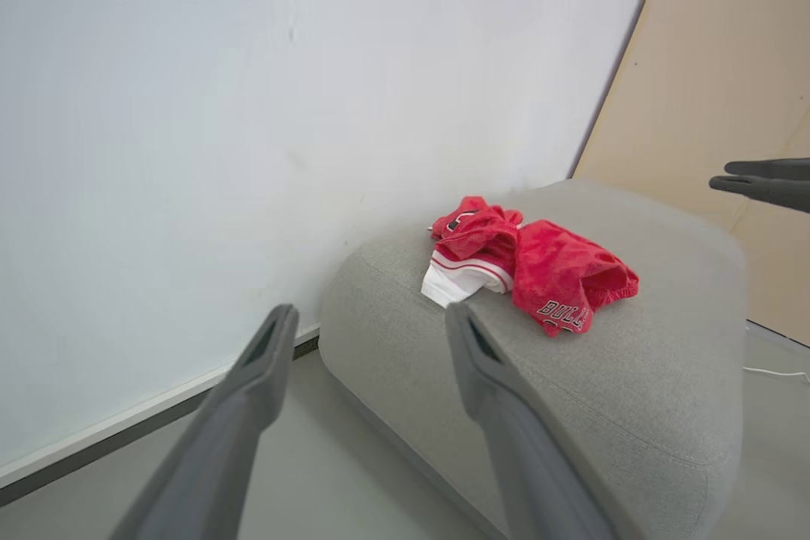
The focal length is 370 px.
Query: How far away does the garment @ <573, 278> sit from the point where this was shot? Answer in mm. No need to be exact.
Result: I'd say 389 millimetres.
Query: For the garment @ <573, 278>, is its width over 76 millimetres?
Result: Yes.
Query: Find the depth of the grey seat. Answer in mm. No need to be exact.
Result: About 396 millimetres.
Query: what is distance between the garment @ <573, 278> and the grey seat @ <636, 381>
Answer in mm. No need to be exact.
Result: Looks like 138 millimetres.
